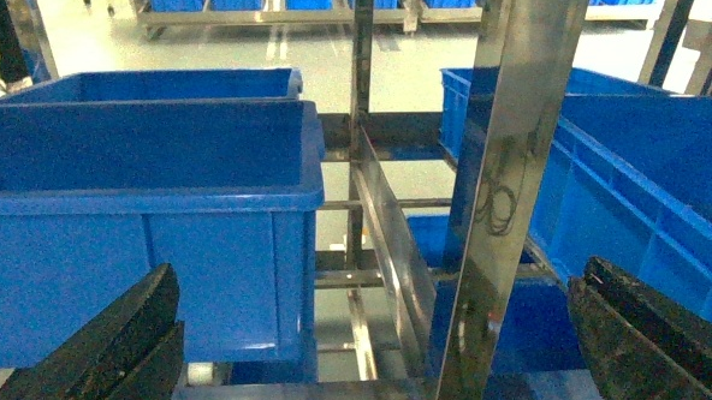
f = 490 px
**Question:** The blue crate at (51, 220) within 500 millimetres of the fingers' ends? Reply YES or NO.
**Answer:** YES.

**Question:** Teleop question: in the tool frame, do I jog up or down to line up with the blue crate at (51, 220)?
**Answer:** Down.

